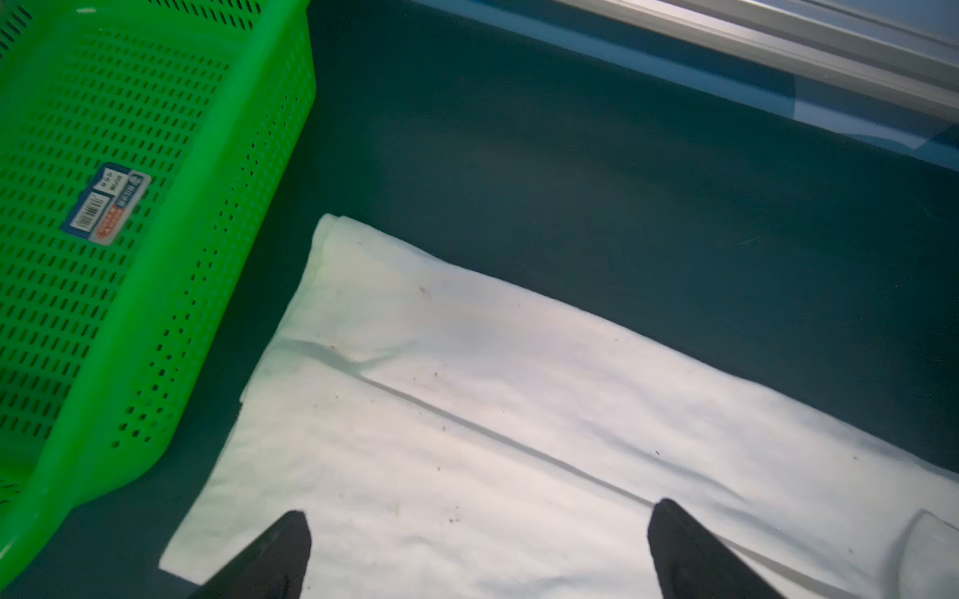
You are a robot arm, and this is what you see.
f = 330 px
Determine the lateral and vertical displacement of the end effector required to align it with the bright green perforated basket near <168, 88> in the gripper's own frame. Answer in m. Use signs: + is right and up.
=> (-0.232, 0.118)
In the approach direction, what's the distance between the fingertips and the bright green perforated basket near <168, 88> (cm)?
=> 24.7
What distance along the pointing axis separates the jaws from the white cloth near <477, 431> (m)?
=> 0.102
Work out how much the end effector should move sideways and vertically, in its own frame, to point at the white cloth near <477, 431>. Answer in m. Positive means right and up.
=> (0.006, -0.075)
